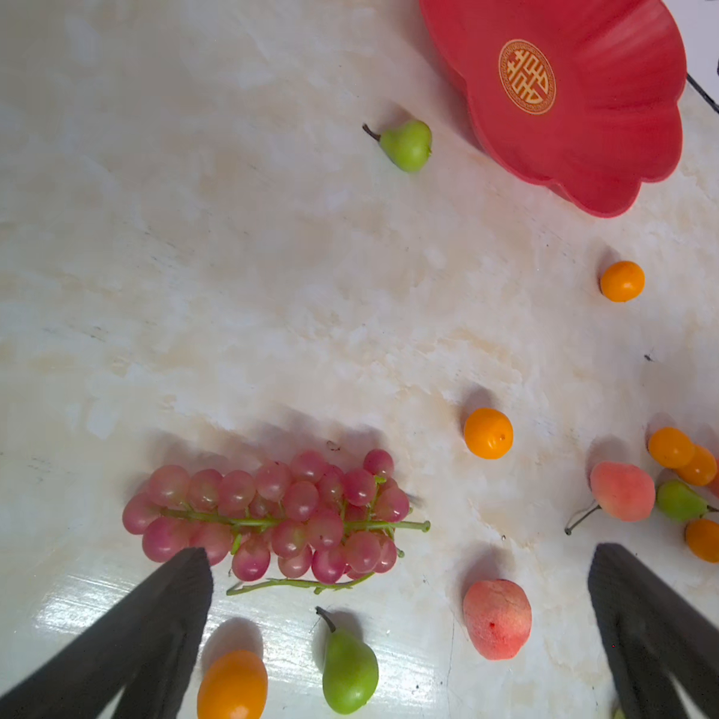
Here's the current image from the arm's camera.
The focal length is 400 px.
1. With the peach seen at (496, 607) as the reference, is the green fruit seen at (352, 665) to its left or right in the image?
Left.
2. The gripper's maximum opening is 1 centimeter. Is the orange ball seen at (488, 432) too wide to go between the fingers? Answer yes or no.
Yes.
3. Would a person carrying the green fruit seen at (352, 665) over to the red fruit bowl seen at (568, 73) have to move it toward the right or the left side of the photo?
Right.
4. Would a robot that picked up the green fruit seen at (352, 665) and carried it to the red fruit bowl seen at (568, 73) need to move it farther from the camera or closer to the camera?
Farther.
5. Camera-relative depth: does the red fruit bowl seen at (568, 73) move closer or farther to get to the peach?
Closer.
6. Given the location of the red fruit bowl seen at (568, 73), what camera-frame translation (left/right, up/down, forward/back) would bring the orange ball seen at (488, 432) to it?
9.4 centimeters right; 28.0 centimeters up; 10.0 centimeters forward.
